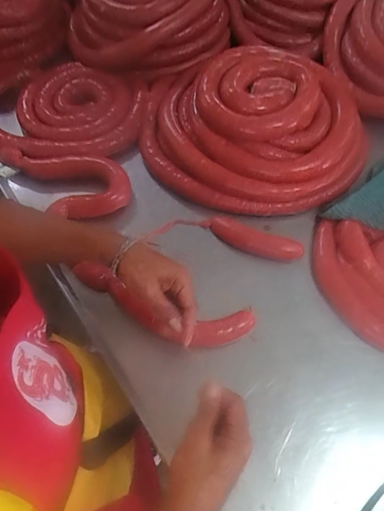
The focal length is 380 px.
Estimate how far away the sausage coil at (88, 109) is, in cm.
74.1
